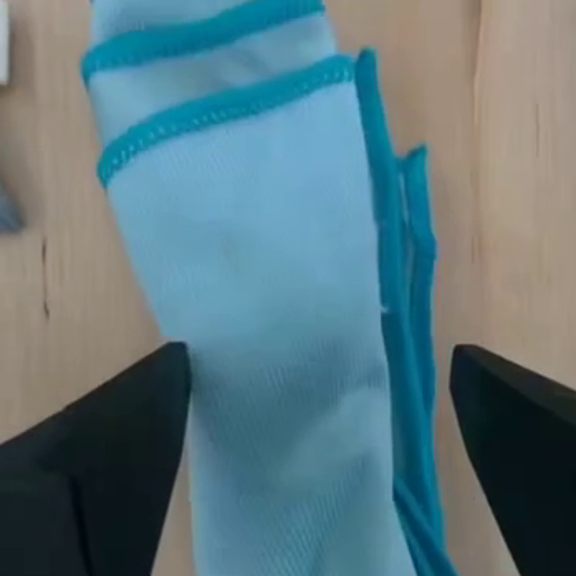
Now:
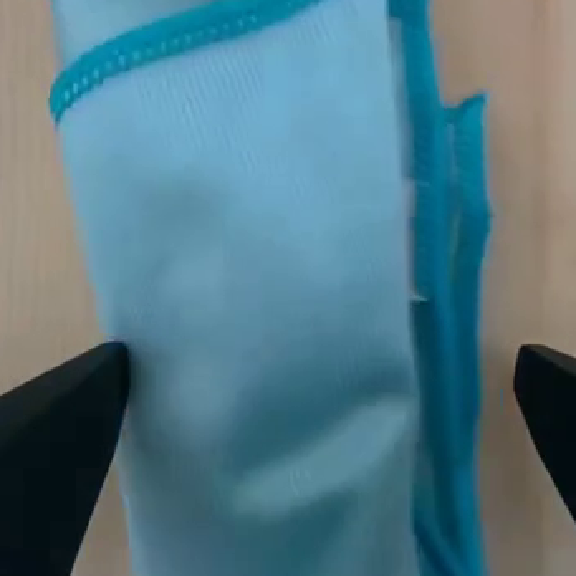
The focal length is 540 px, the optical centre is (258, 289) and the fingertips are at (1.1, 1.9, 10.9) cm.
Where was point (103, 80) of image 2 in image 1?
[147, 146]
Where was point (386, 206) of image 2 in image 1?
[362, 241]
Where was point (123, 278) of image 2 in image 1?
[171, 300]
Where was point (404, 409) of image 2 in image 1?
[378, 400]
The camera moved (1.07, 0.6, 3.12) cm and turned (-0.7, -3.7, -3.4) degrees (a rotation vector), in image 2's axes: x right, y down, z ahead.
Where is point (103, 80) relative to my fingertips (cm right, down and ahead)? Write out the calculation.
Same point in image 1: (147, 146)
Lens distortion: small
Without the rotation = (147, 146) rotated by (0.7, 3.7, 3.4) degrees = (191, 135)
Disparity in x = 191 − 103 = 88 px
Pixels from centre = 191 − 258 = -67 px
Depth = (focal length × move right − pixels from centre × move ahead) ÷ disparity = (540 × 1.07 − (-67) × 3.12) ÷ 88 = (577.8 − (-209.04)) ÷ 88 = 786.84 ÷ 88 = 8.9 cm
Right of the camera = (x − centre x) × depth ÷ focal length = (103 − 258) × 8.9 ÷ 540 = -2.6 cm
Down from the camera = (y − centre y) × depth ÷ focal length = (80 − 289) × 8.9 ÷ 540 = -3.4 cm
From the fingertips = (right, down, depth) − fingertips = (-2.6, -3.4, 8.9) − (1.1, 1.9, 10.9) = (-3.7, -5.3, -2.0) cm
Between the fingers? no
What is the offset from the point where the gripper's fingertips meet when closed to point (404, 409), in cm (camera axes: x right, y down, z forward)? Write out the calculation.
Same point in image 1: (378, 400)
Lens distortion: small
Without the rotation = (378, 400) rotated by (0.7, 3.7, 3.4) degrees = (408, 403)
Disparity in y = 403 − 409 = -6 px, too small to triangulate
Depth ≈ 10.0 cm
Right of the camera = (x − centre x) × depth ÷ focal length = (404 − 258) × 10.0 ÷ 540 = 2.7 cm
Down from the camera = (y − centre y) × depth ÷ focal length = (409 − 289) × 10.0 ÷ 540 = 2.2 cm
From the fingertips = (right, down, depth) − fingertips = (2.7, 2.2, 10.0) − (1.1, 1.9, 10.9) = (1.6, 0.3, -0.9) cm
Between the fingers? yes
